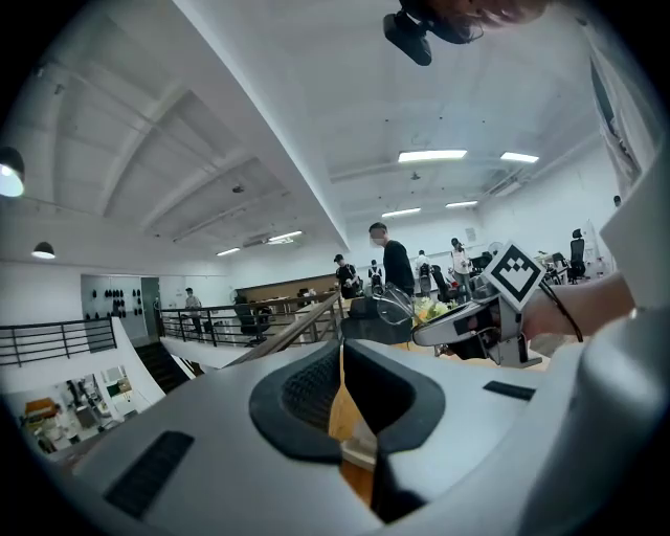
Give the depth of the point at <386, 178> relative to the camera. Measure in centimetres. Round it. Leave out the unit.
347
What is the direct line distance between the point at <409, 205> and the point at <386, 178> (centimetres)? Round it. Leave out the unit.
149
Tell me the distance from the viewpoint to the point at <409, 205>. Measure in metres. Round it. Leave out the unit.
4.48
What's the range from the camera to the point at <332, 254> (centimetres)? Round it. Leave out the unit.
520
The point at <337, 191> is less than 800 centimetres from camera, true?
yes
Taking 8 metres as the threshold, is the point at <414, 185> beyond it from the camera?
no
